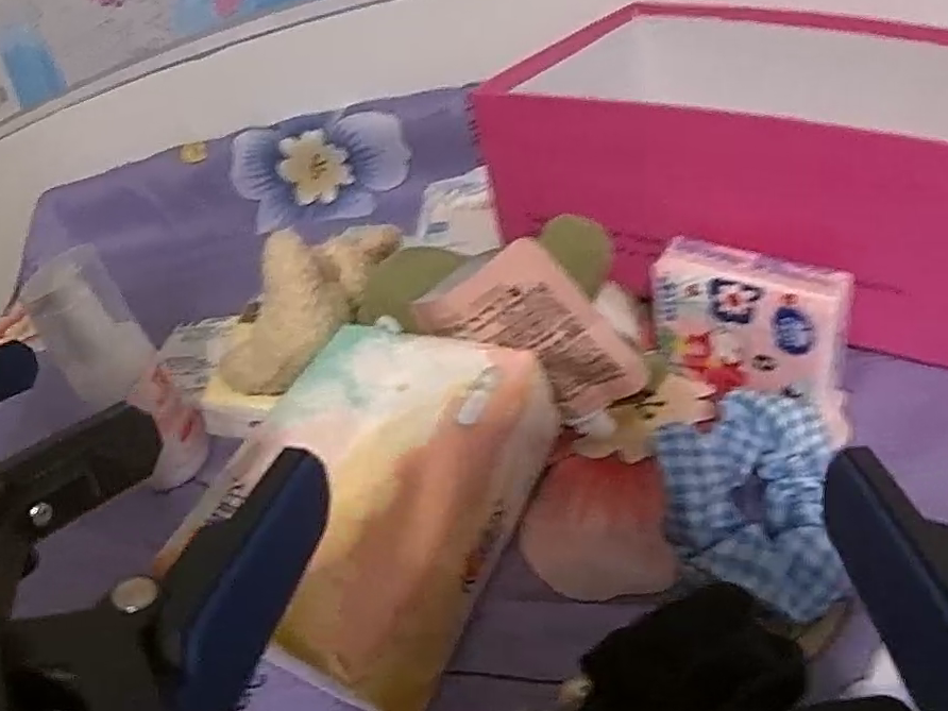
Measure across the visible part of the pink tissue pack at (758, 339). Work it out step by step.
Real size ≈ 7.5 cm
Opposite edges: (653, 318), (844, 358)
Size in the image = √((844 − 653)² + (358 − 318)²) = 195 px
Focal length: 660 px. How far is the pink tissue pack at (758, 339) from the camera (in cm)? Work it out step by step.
Depth = focal length × real size ÷ size in the image = 660 × 7.5 ÷ 195 = 25.4 cm
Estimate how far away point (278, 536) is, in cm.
8.5
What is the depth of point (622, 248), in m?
0.291
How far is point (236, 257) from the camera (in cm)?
44.2
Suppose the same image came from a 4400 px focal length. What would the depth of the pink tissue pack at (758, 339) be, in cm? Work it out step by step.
Depth = focal length × real size ÷ size in the image = 4400 × 7.5 ÷ 195 = 169.2 cm
